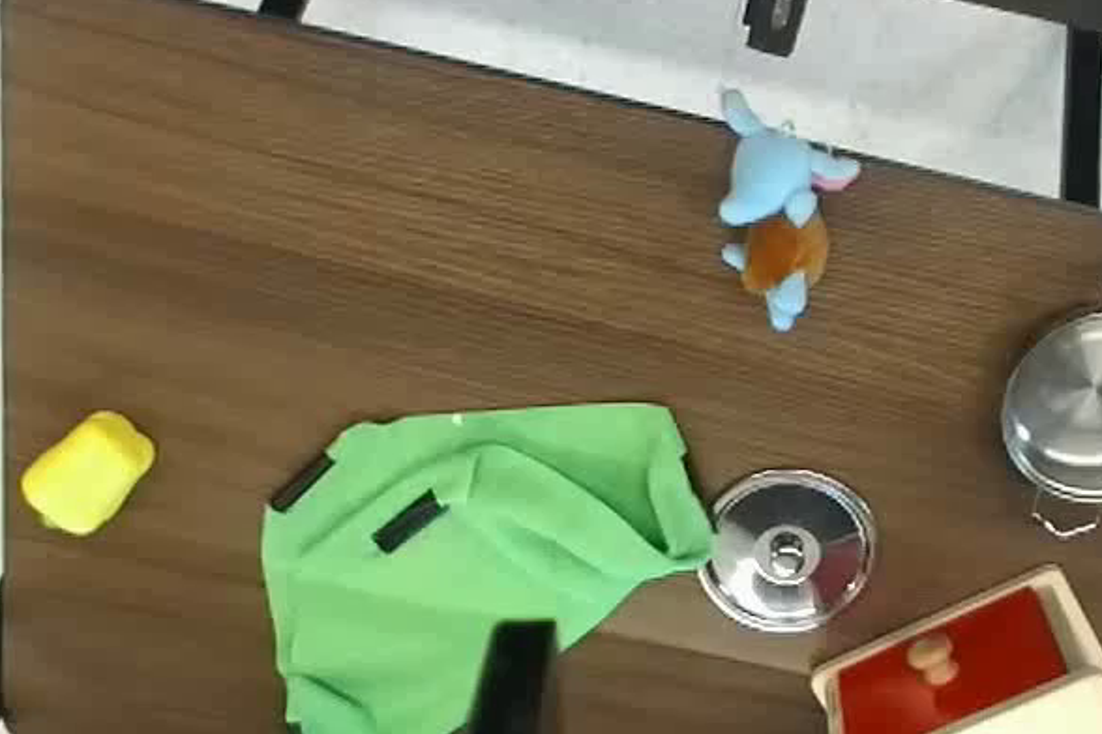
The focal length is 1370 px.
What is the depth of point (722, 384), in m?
0.67
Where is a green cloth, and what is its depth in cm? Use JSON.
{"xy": [568, 525], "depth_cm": 68.1}
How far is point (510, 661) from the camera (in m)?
0.14
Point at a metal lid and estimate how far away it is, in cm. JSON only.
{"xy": [786, 566], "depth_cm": 71.0}
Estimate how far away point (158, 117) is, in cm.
63.3
